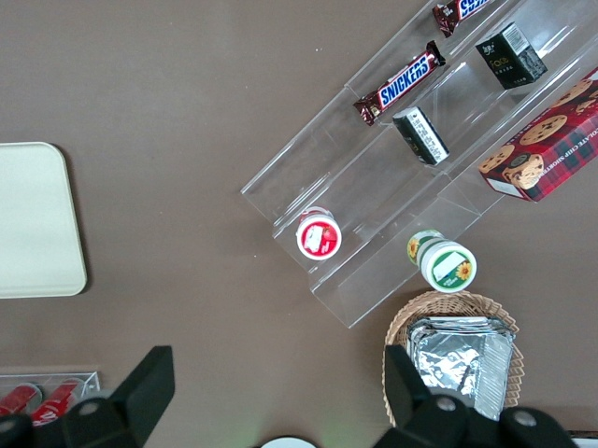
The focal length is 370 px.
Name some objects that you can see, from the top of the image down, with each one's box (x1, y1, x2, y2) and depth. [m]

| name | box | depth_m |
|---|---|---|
| clear plastic tray | [242, 0, 598, 327] | 0.599 |
| chocolate bar | [353, 41, 446, 126] | 0.486 |
| chocolate bar | [393, 107, 449, 165] | 0.405 |
| white round lid | [296, 215, 342, 260] | 0.408 |
| white tub with sunflower | [407, 230, 477, 293] | 0.370 |
| wicker basket | [382, 291, 524, 427] | 0.613 |
| silver foil package | [407, 317, 515, 420] | 0.582 |

